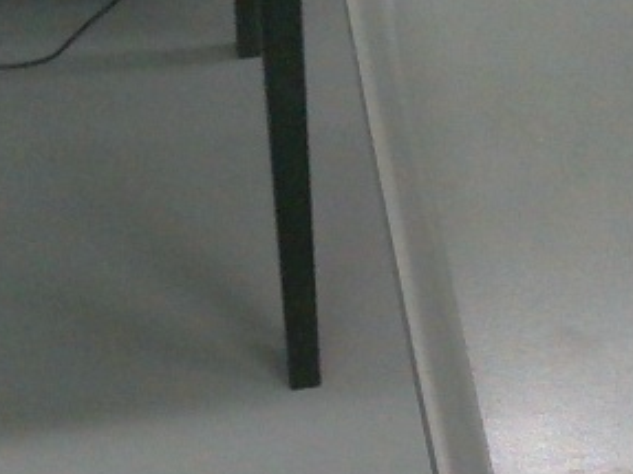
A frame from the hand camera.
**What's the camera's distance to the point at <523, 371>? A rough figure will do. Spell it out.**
eleven centimetres

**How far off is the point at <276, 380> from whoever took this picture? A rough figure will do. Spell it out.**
one hundred seven centimetres

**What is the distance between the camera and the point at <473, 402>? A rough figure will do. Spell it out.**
eleven centimetres

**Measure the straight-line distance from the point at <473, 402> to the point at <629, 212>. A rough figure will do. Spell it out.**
four centimetres

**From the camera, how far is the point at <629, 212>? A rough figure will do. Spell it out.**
thirteen centimetres

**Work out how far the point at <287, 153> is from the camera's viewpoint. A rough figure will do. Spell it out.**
eighty-eight centimetres

